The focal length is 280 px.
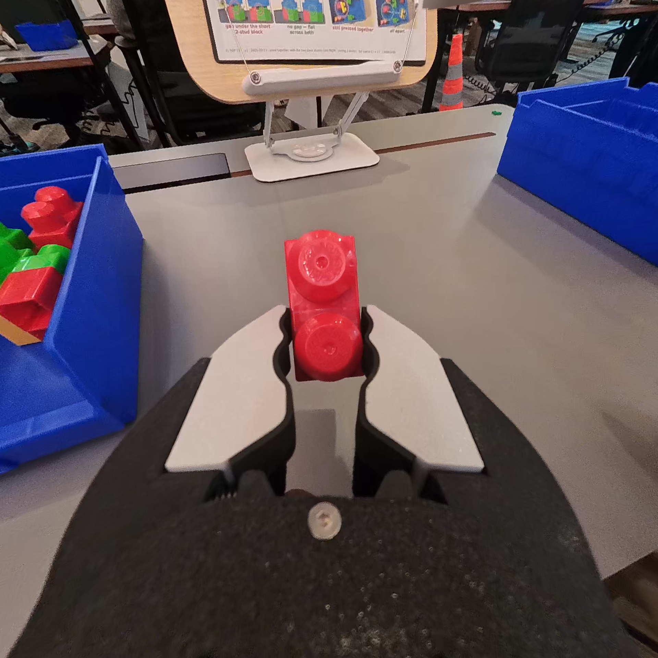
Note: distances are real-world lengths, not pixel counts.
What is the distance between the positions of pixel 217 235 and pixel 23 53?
246.5 centimetres

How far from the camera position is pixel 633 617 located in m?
0.192

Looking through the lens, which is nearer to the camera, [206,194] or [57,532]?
[57,532]

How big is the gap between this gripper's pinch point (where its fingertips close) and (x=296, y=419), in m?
0.108

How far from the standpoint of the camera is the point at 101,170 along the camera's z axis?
0.264 m

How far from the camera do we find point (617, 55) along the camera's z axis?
2.508 m

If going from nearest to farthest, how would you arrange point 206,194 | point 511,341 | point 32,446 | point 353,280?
1. point 353,280
2. point 32,446
3. point 511,341
4. point 206,194

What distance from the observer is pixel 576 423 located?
207 mm

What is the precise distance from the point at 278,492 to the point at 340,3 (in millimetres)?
537

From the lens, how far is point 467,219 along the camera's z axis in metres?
0.378

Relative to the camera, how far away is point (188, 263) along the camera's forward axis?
1.082 feet

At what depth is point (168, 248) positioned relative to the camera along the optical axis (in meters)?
0.349

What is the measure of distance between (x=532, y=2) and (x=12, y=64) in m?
3.092

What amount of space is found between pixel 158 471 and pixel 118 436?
19.6cm

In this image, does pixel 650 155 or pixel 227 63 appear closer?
pixel 650 155

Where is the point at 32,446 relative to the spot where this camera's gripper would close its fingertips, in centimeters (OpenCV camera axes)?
(-17.5, 7.9, 2.1)

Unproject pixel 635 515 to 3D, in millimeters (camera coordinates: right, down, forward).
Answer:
(190, 116, 171)

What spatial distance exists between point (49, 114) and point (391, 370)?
2.917 meters

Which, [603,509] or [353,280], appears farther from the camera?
[603,509]

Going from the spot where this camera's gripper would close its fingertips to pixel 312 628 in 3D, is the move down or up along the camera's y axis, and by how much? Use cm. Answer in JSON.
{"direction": "down", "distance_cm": 5.1}

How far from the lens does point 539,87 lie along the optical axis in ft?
8.276

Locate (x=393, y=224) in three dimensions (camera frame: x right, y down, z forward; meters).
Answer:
(0.088, -0.140, 0.372)

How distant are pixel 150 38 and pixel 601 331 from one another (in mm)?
1735

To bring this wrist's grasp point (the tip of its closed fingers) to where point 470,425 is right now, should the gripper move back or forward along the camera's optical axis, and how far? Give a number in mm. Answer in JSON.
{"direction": "back", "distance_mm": 73}

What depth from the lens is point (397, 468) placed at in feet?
0.219

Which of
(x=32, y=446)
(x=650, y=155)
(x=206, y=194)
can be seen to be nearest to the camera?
(x=32, y=446)

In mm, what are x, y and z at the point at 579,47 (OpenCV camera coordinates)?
(3863, -4344, 4260)
